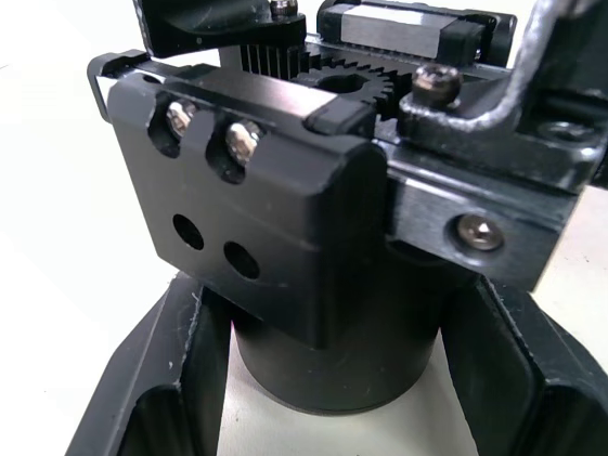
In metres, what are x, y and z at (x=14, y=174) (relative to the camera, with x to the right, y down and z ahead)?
(-0.111, -0.020, 0.161)

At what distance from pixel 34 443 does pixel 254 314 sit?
6.2 cm

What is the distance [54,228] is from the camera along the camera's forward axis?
0.13 m

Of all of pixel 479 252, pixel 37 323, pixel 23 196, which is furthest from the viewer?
pixel 23 196

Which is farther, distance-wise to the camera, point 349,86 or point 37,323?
point 37,323

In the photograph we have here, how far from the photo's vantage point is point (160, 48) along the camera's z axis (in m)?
0.07

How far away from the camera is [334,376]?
0.07 metres

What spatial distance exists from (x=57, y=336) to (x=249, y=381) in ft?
0.16

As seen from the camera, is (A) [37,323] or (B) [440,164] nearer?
(B) [440,164]

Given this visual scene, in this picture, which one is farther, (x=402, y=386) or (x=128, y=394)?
(x=402, y=386)

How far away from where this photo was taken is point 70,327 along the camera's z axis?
105mm

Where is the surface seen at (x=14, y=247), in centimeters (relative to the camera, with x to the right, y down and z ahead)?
(-8.9, 0.6, 12.9)

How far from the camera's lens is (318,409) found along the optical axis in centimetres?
8.5

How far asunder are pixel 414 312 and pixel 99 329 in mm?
78

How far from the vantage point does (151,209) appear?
0.06 m

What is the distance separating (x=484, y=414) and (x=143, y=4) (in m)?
0.08

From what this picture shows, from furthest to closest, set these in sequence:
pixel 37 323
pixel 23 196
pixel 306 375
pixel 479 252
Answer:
pixel 23 196, pixel 37 323, pixel 306 375, pixel 479 252

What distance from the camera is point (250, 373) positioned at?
0.307 feet

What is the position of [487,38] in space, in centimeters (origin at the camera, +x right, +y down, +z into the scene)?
(3.1, -3.2, 7.1)

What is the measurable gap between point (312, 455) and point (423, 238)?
0.176 ft

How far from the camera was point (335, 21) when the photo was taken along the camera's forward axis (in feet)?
0.24

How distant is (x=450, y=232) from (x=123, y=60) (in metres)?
0.06

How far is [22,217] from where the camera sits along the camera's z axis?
0.460 ft
